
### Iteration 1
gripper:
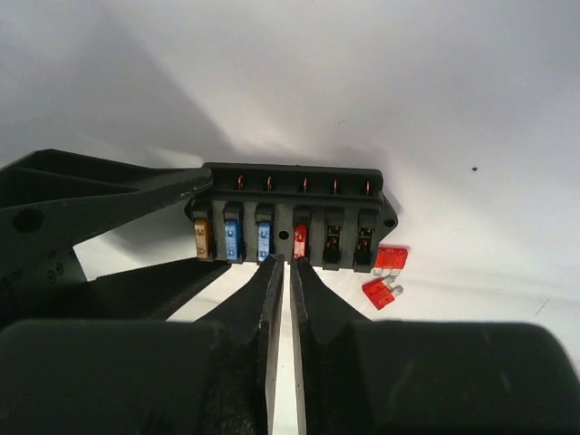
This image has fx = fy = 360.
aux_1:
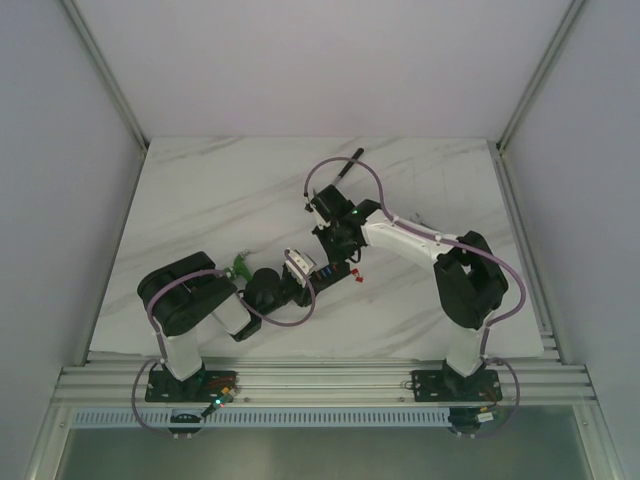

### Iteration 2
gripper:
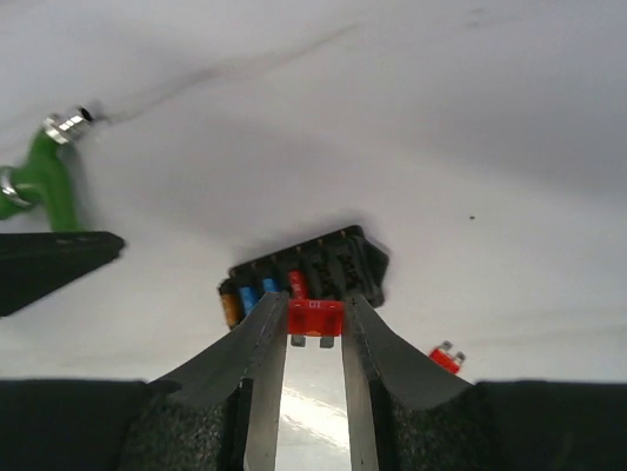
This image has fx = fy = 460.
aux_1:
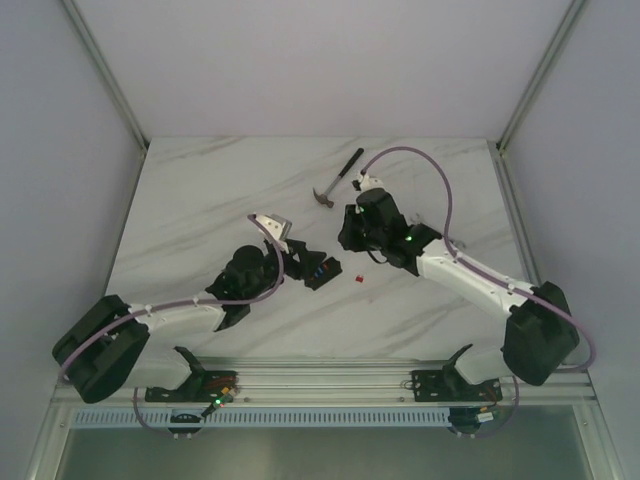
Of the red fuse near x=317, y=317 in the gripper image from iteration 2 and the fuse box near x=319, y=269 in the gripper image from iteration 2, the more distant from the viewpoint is the fuse box.
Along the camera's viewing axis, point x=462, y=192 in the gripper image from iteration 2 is twenty-seven centimetres out.
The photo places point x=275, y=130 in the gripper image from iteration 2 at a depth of thirty centimetres.
